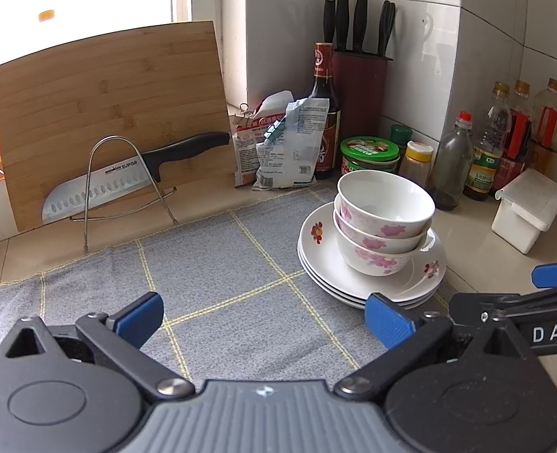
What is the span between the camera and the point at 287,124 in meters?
0.480

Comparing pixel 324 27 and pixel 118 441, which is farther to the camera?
pixel 324 27

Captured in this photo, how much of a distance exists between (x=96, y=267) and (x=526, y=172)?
0.802 meters

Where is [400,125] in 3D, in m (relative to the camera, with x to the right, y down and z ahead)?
(0.229, -0.187, 0.527)

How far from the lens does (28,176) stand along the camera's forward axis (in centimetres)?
32.3

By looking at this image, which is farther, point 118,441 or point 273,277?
point 273,277

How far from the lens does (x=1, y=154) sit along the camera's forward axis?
0.965 feet

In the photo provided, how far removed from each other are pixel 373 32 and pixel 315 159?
291mm

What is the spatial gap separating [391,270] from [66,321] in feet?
1.241

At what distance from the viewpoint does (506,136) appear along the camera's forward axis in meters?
0.457

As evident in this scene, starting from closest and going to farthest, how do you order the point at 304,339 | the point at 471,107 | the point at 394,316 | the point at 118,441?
the point at 118,441, the point at 394,316, the point at 304,339, the point at 471,107

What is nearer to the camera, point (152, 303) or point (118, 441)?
point (118, 441)

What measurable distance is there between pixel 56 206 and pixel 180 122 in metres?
0.218

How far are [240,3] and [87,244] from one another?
1.551 ft

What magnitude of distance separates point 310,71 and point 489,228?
1.476ft

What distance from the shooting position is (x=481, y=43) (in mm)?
401

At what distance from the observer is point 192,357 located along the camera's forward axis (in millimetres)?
278

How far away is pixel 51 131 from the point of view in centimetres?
32.8

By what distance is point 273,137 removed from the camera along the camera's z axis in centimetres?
48.5

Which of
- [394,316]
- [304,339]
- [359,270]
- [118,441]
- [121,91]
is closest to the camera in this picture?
[118,441]

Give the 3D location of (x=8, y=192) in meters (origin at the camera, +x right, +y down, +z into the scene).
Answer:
(-0.376, -0.046, 0.310)

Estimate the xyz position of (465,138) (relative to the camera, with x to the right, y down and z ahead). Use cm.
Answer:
(31.0, -14.2, 43.0)

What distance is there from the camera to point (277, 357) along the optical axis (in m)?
0.282
